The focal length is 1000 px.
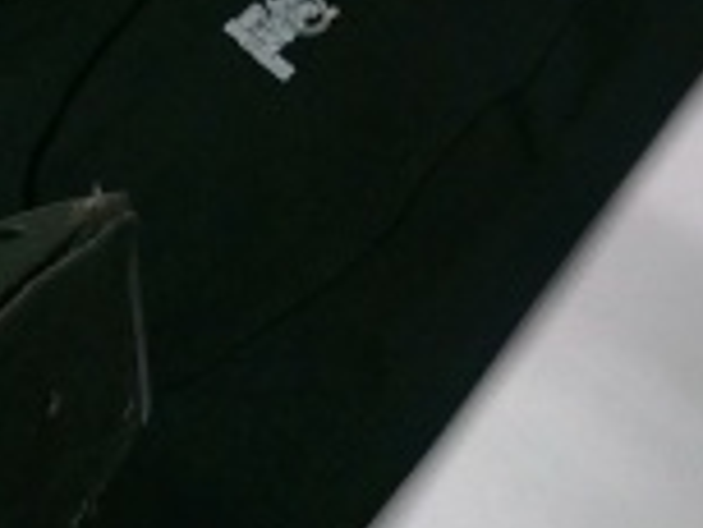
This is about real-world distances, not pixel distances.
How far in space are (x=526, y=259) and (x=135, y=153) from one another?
0.363 ft

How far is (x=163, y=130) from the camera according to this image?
0.864 feet

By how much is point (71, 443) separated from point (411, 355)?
13.1 centimetres

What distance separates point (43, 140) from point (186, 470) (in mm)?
106

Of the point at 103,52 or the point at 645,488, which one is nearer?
the point at 645,488

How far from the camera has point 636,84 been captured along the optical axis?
210 mm

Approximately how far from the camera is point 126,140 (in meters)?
0.268

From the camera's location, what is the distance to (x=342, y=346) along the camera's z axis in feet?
0.716

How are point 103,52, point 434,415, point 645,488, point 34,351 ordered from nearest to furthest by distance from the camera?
point 34,351 < point 645,488 < point 434,415 < point 103,52

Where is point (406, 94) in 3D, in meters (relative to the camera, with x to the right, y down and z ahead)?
(0.013, -0.040, 0.235)

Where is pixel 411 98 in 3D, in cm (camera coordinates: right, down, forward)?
(1.4, -3.9, 23.4)

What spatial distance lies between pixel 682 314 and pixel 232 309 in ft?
0.328

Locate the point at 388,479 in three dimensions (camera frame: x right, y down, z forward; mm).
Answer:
(8, 42, 202)

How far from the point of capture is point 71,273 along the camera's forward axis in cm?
8.3

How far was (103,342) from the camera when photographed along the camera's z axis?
0.088 metres

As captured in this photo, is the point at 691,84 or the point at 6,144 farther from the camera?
the point at 6,144

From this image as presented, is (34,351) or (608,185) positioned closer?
(34,351)

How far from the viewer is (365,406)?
211 mm

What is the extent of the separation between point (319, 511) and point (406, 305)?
0.145 ft

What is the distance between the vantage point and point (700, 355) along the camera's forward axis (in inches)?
7.32

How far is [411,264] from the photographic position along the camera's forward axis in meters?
0.218

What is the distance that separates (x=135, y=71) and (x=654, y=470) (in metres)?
0.172

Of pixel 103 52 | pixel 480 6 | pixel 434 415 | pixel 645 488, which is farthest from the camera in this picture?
pixel 103 52
